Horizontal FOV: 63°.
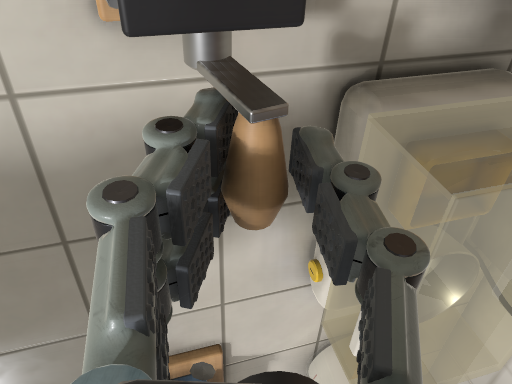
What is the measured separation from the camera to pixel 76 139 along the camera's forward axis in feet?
0.733

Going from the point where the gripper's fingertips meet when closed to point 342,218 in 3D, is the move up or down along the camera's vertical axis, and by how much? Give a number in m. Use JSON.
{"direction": "down", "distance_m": 0.018}

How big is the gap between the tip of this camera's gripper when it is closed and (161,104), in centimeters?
10.2

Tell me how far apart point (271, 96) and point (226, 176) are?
0.092 ft

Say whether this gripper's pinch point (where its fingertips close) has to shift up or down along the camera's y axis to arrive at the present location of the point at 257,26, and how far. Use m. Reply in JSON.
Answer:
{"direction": "up", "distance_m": 0.036}

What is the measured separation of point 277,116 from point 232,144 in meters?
0.016

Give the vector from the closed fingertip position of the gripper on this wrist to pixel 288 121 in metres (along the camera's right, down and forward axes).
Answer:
(0.017, -0.032, 0.110)

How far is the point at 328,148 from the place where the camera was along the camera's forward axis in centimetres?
13.5

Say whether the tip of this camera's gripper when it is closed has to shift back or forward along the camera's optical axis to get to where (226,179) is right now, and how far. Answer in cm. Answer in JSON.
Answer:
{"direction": "back", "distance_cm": 1.8}

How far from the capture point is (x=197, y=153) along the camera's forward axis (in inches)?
4.22

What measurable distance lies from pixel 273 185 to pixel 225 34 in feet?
0.164

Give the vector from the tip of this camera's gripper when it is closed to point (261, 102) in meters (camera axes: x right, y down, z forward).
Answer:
(-0.001, -0.012, -0.034)

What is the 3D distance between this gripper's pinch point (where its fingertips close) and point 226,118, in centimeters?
2.5

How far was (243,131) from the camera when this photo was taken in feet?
0.379

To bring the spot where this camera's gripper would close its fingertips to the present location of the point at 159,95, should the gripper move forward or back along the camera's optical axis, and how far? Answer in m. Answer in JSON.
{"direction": "forward", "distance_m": 0.076}

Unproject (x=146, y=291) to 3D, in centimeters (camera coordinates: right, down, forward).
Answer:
(-1.9, 1.8, 7.4)

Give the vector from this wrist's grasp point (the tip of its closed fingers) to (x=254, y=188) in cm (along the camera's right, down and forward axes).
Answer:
(-0.3, 1.0, -2.3)

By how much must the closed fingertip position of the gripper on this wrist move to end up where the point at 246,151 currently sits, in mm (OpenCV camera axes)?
(-5, 0, -28)

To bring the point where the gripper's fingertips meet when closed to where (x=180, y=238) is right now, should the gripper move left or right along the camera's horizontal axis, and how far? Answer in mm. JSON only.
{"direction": "left", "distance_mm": 21}

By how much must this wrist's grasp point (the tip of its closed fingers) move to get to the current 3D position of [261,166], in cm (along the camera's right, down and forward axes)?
(-0.1, 0.4, -2.6)
